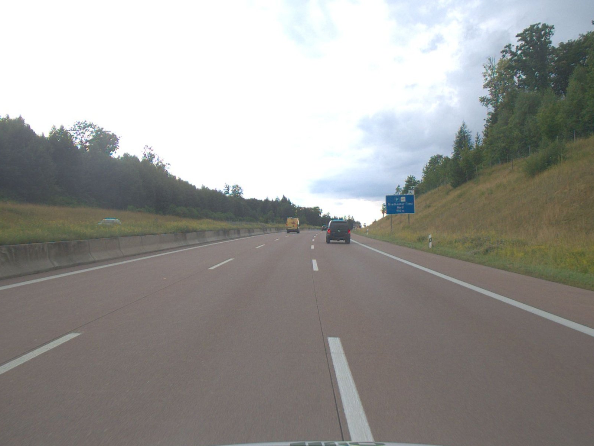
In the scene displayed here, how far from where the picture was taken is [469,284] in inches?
609

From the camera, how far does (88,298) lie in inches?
469

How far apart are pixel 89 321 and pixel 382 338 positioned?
4.45 meters

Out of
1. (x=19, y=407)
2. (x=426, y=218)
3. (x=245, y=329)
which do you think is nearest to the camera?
(x=19, y=407)

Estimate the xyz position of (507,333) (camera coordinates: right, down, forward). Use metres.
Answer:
(3.00, 1.50, 8.49)

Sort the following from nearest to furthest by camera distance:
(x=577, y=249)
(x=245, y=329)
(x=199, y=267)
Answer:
(x=245, y=329) → (x=199, y=267) → (x=577, y=249)

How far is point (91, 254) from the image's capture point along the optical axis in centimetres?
2205

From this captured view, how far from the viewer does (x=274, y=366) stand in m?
6.40

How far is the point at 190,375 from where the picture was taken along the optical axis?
6.04 m

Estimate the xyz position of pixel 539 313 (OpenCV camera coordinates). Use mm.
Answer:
(4257, 1509, 10458)

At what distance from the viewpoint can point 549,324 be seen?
30.5ft

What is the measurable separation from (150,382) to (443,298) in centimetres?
816

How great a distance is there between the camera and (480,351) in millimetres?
7253

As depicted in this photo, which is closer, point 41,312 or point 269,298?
point 41,312

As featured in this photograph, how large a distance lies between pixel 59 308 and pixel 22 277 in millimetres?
6394

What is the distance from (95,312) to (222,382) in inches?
202

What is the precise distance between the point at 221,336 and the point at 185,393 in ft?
8.70

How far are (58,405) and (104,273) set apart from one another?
13303 mm

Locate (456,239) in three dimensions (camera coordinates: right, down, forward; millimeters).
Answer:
(10881, 1107, 40623)

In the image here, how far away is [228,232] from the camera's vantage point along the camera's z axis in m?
58.9

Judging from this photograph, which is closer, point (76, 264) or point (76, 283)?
point (76, 283)

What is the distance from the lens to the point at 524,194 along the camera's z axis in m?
48.4

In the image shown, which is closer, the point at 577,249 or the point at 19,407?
the point at 19,407
